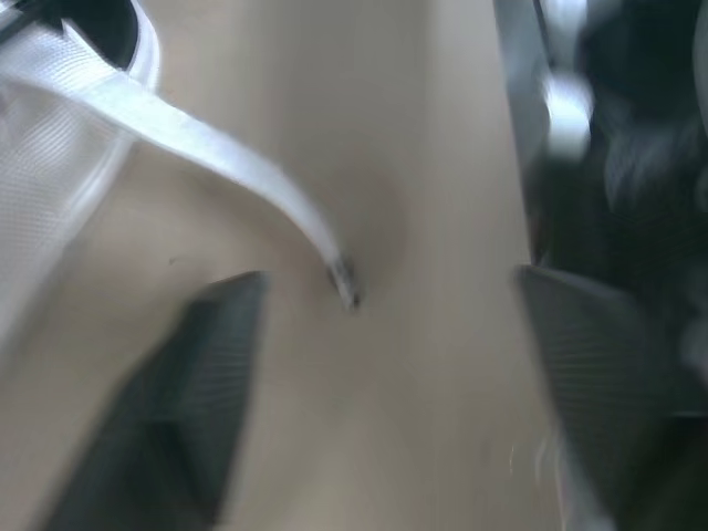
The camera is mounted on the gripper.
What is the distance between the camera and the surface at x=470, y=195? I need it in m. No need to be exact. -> 0.18 m
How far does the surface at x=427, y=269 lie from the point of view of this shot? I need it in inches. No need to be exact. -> 6 in
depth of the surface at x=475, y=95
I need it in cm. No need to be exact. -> 20 cm
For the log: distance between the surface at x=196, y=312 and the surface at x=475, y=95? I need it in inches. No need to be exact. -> 7 in
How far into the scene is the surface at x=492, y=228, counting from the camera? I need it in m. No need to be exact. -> 0.17 m
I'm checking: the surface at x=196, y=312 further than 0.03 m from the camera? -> Yes
